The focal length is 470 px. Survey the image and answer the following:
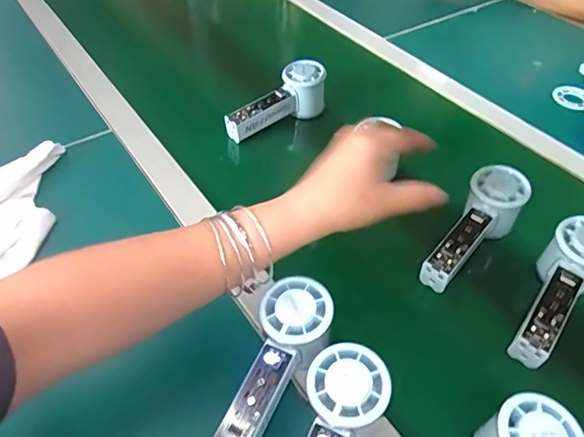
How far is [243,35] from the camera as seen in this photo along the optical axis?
60.68 inches

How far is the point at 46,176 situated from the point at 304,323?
378mm

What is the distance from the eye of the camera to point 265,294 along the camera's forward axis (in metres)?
0.378

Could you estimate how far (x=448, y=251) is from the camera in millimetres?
455

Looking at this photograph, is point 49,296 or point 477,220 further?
point 477,220

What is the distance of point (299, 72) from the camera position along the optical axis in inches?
25.24

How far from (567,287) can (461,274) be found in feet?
0.449

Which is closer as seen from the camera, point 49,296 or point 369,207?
point 49,296

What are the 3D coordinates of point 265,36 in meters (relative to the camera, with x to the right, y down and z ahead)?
(-0.085, -0.593, 1.550)

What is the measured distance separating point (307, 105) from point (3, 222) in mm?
391

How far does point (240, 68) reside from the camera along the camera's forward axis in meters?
1.691

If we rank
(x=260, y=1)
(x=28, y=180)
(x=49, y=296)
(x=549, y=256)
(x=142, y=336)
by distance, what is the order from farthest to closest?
(x=260, y=1) → (x=28, y=180) → (x=549, y=256) → (x=142, y=336) → (x=49, y=296)

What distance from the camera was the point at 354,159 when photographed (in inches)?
14.59

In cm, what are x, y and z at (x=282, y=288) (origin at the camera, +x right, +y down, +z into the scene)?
(-0.7, 5.7, 38.2)

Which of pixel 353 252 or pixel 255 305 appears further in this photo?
pixel 353 252

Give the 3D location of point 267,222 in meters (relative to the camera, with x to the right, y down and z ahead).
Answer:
(-0.019, 0.003, 0.359)

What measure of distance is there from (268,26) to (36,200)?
46.12 inches

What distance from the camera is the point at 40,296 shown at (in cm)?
29.7

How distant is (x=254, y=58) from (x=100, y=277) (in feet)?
4.778

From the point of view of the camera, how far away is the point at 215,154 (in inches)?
76.50

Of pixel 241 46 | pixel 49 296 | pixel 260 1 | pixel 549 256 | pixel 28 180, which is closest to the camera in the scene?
pixel 49 296

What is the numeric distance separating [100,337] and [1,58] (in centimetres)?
89.7

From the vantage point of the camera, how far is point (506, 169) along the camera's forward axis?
19.63 inches
